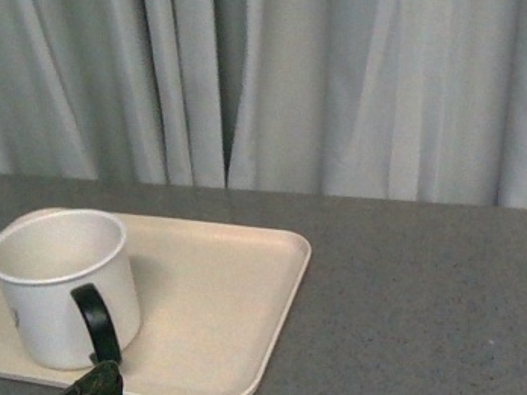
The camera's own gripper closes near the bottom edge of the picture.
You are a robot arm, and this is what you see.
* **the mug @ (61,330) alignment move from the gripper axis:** left: 19.2cm, then down: 19.0cm
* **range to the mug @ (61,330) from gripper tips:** 37.3cm
